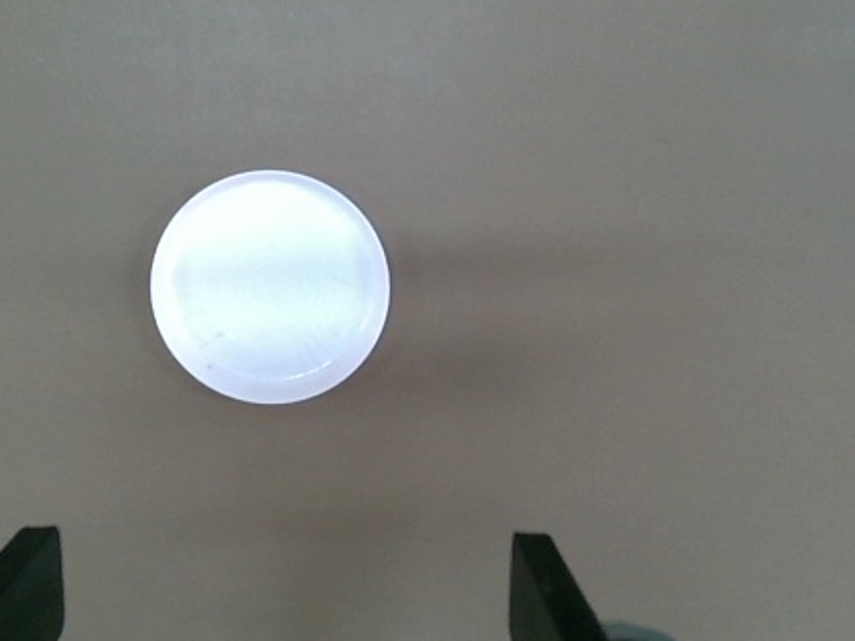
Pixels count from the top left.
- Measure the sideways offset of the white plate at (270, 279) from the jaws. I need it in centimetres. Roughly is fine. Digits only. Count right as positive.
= -4
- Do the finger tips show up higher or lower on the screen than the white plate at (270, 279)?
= lower
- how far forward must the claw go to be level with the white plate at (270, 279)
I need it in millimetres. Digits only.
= 446
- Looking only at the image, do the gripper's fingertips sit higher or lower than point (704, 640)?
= higher
